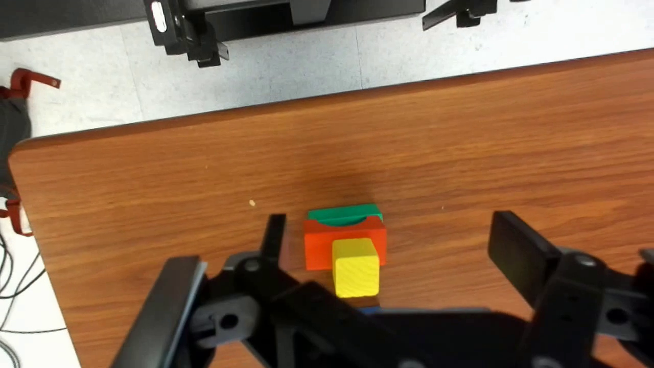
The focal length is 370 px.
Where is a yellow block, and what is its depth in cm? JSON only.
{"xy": [355, 258], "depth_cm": 23.7}
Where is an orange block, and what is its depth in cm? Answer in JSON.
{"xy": [321, 234], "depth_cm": 26.7}
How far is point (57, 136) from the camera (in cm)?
30.8
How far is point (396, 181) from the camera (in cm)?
32.2
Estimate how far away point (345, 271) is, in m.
0.24
